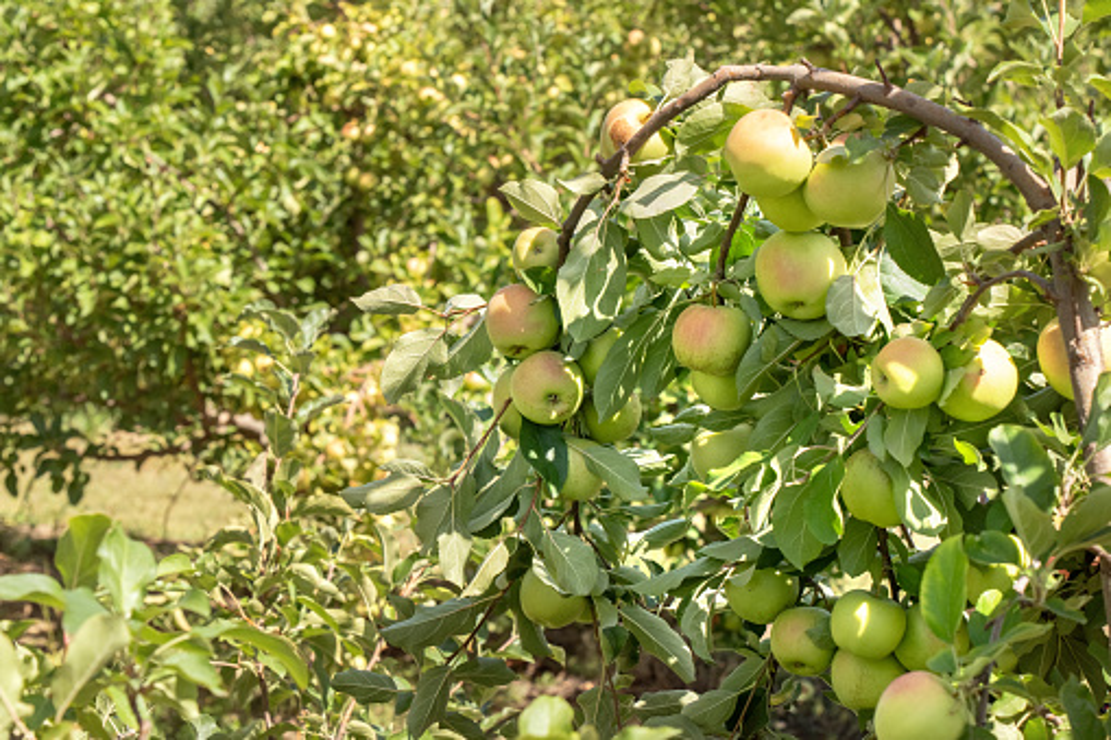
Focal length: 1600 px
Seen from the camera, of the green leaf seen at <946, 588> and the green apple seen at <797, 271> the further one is the green apple.
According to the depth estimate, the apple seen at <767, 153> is 4ft from the camera.
